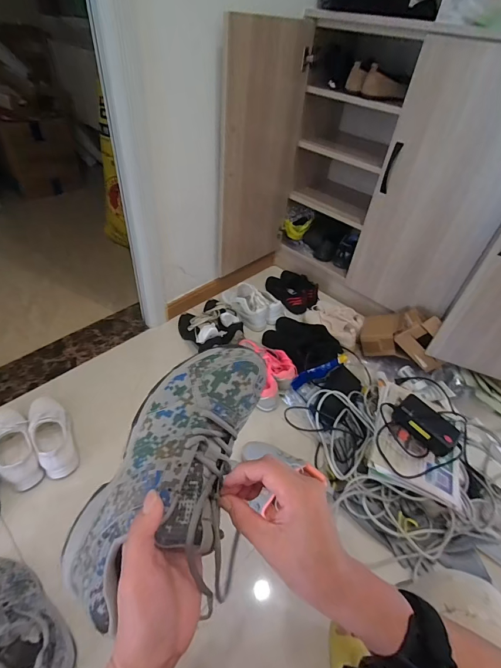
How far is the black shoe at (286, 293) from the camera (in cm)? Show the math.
Edges: (268, 277), (306, 311)
Actual size across the view ~ 21.3 cm
Size in the image = sqrt((306 - 268)**2 + (311 - 277)**2) = 51 px
Focal length ~ 340 px
Depth = focal length * actual size / size in the image = 340 * 21.3 / 51 = 142.0 cm
